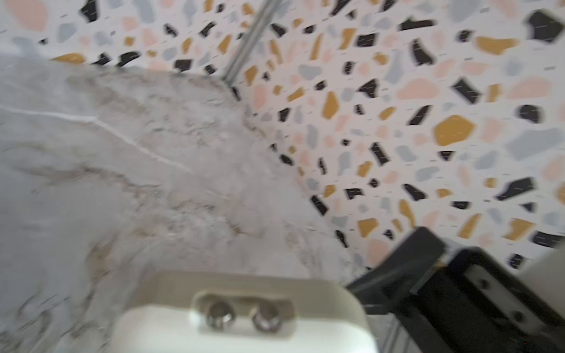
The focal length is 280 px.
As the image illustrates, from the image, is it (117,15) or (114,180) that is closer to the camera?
(114,180)

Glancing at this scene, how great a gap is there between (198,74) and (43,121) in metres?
0.448

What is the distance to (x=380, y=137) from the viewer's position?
0.689 meters

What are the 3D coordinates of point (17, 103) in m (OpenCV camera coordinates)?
(-0.375, -0.099, 0.344)

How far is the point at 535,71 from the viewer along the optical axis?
22.37 inches

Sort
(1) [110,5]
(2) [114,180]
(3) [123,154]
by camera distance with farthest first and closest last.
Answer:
(1) [110,5], (3) [123,154], (2) [114,180]

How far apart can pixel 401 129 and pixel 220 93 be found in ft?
1.435

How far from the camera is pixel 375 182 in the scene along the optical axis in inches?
27.87

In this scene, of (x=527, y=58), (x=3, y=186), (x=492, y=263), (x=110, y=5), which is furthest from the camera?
(x=527, y=58)

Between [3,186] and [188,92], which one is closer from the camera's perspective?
[3,186]

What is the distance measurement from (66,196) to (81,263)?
0.293 ft

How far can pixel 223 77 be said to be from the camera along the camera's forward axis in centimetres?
81.5

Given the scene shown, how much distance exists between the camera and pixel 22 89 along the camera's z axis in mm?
362

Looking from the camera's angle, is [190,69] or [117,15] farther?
[190,69]

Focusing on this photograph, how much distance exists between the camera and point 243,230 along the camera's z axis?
1.632 feet

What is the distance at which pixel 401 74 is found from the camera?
0.652m

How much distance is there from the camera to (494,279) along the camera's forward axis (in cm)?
17.9

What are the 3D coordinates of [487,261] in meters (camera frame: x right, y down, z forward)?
(0.120, 0.048, 0.187)

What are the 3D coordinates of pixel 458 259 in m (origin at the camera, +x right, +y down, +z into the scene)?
(0.109, 0.050, 0.195)

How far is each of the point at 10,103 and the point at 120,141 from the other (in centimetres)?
14.8

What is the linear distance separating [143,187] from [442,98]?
1.956 ft

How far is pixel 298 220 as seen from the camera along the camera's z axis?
0.628 meters

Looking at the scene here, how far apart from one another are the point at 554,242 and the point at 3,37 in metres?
0.991
